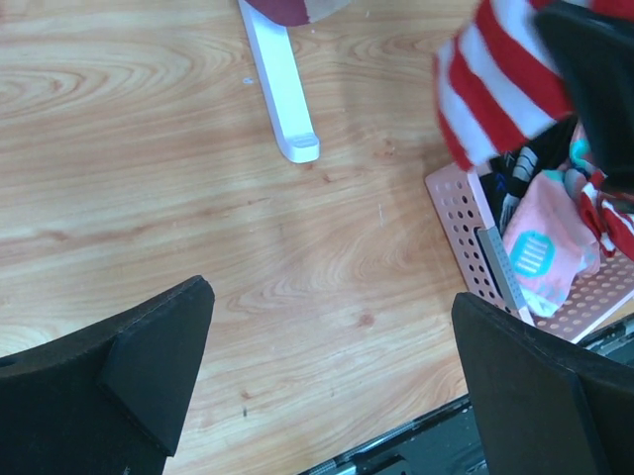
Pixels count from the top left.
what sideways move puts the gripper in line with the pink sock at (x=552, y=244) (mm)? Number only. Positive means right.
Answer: 227
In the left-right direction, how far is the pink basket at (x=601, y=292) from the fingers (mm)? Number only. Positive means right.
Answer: 288
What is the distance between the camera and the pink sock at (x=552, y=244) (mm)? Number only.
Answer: 442
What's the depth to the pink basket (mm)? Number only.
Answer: 454
